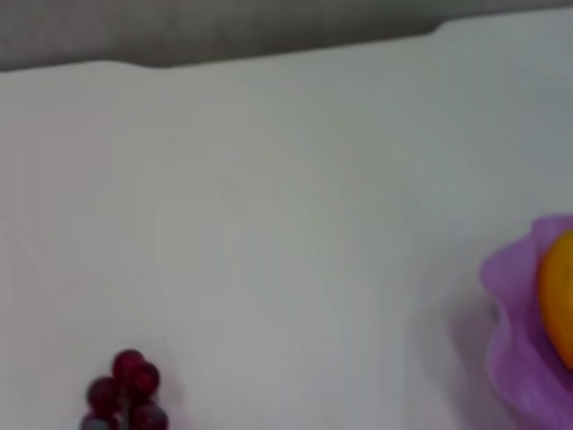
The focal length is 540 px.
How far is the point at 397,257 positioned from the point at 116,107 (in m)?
0.286

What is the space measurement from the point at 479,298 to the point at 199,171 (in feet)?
0.782

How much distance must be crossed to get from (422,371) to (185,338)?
151mm

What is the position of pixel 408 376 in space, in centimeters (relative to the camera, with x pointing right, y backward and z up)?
(8.0, -34.2, -10.0)

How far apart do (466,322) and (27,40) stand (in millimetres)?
463

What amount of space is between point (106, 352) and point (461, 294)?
0.797 ft

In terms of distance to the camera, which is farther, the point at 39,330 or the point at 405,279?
the point at 405,279

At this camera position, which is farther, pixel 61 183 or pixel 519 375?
pixel 61 183

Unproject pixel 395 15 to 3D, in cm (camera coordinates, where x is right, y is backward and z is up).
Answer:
(13.5, -64.8, 23.8)

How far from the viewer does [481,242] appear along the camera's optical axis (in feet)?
1.405

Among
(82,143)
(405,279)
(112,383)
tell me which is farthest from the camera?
(82,143)

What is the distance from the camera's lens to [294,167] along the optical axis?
18.44 inches

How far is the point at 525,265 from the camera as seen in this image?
33.9 centimetres

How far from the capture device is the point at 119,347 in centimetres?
33.8

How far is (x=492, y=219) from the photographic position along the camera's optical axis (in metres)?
0.447

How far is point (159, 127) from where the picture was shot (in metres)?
0.488

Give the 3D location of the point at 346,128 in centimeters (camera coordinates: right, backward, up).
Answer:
(6.2, -51.3, 8.4)

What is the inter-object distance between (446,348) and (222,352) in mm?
146

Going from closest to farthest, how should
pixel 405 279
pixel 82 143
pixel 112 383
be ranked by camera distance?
pixel 112 383, pixel 405 279, pixel 82 143

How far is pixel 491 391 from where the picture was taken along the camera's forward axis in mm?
341

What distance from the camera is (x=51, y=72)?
53.0 centimetres

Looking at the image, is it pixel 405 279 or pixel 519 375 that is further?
pixel 405 279

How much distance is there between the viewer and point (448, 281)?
1.305ft
